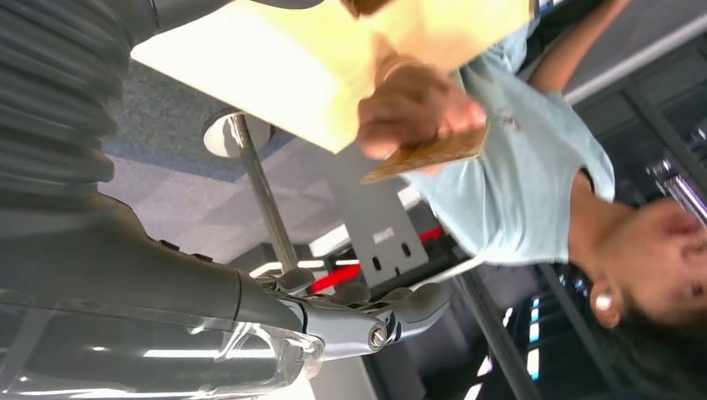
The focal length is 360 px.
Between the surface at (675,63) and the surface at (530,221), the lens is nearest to the surface at (530,221).
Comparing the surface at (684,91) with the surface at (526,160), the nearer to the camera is the surface at (526,160).
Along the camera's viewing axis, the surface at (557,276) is 312 centimetres out.
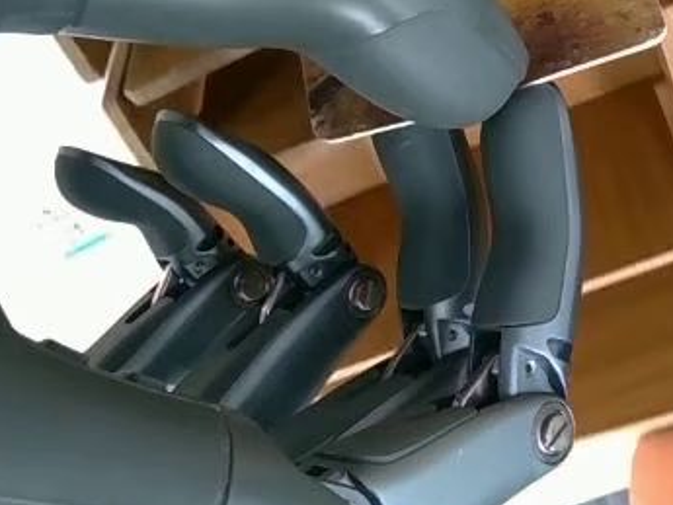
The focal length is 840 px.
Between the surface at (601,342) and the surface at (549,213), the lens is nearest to the surface at (549,213).
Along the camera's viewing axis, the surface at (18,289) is 33 centimetres out.
